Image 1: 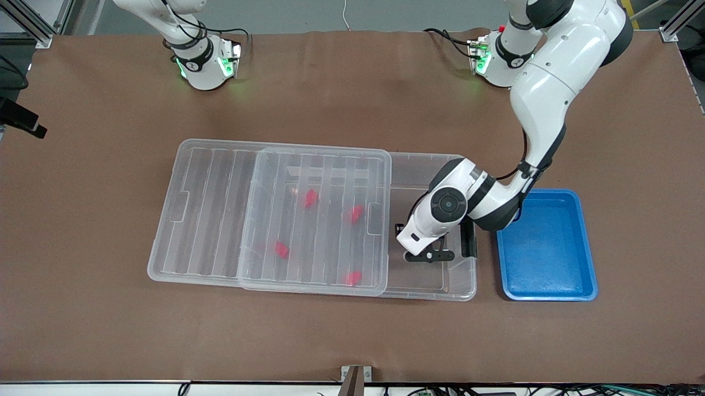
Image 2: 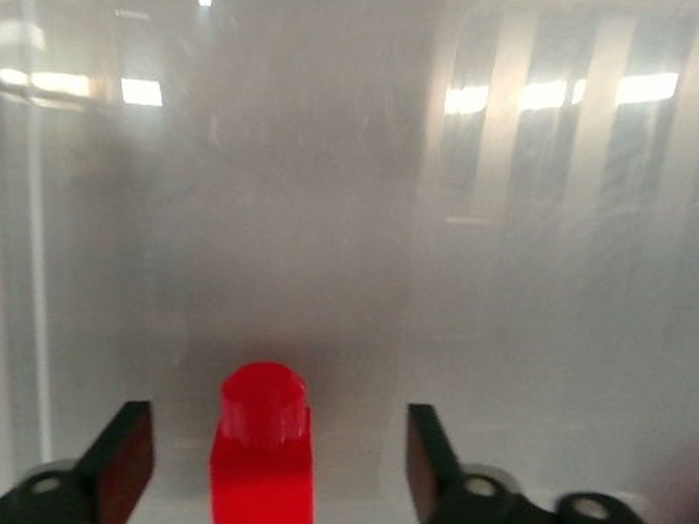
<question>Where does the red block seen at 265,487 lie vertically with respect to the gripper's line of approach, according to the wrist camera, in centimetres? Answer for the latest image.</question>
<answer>down 1.0cm</answer>
